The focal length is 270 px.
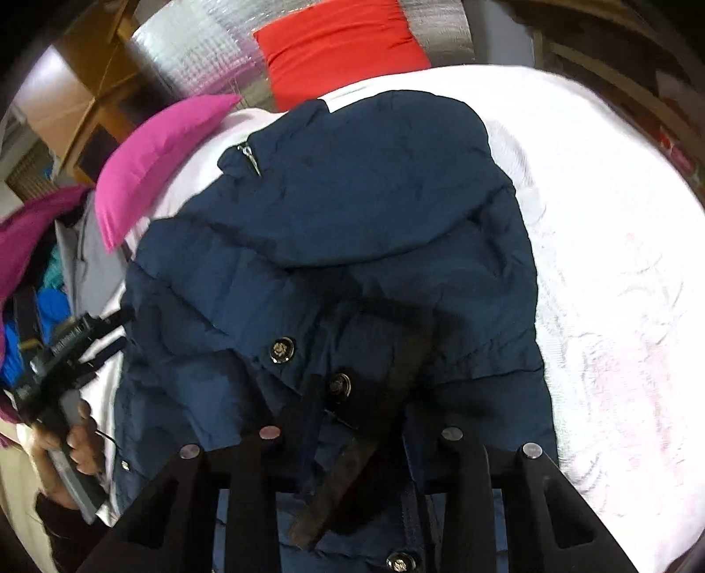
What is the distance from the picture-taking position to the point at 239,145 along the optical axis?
0.298 metres

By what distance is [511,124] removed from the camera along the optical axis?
22.2 centimetres

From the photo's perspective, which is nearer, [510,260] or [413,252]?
[510,260]

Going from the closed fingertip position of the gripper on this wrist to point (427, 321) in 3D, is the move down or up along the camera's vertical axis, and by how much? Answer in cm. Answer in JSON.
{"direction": "up", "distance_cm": 3.0}

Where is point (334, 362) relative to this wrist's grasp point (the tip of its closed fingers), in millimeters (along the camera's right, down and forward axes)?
(-12, -11, 1)

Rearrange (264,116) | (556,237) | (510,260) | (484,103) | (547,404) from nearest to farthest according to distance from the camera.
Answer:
(547,404) < (510,260) < (556,237) < (484,103) < (264,116)

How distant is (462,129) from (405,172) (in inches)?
2.47

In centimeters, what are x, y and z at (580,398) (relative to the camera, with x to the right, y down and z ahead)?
(13.1, 5.2, 11.2)

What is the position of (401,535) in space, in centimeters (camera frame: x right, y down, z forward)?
(2.2, 11.3, 9.9)

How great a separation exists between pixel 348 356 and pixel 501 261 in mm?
101

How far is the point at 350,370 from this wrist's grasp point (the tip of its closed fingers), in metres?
0.009

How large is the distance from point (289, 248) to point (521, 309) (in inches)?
6.21

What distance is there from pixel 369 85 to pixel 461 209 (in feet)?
1.443

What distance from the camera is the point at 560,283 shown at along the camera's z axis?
0.478 ft

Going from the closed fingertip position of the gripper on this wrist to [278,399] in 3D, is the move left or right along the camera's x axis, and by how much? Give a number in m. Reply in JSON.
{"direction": "left", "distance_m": 0.046}

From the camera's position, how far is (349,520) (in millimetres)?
109

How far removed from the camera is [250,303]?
166mm

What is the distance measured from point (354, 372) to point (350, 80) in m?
0.627

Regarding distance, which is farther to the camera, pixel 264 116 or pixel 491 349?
pixel 264 116

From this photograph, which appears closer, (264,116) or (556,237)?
(556,237)

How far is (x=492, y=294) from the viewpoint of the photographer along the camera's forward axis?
134mm

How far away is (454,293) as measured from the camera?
0.142 meters

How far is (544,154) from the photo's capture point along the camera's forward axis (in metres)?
0.190

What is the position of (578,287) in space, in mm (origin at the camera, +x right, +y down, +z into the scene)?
(152, -16, 139)

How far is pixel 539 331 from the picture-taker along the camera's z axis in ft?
0.458

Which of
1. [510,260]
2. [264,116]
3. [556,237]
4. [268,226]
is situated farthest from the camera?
[264,116]

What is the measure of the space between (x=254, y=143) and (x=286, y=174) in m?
0.123
